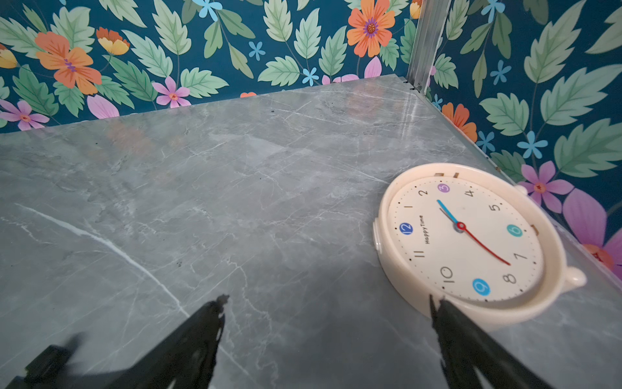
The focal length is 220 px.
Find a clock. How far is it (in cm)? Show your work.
Pixel: (465, 235)
Endpoints: (398, 292), (532, 201)
Span in the image = sqrt((532 - 398)^2 + (292 - 201)^2) = 162 px
Physical span ≈ 12.4 cm
Distance = focal length * physical span / span in the image = 220 * 12.4 / 162 = 16.8 cm
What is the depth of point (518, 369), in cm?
6.0
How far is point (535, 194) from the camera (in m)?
0.280
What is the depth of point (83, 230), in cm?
22.4
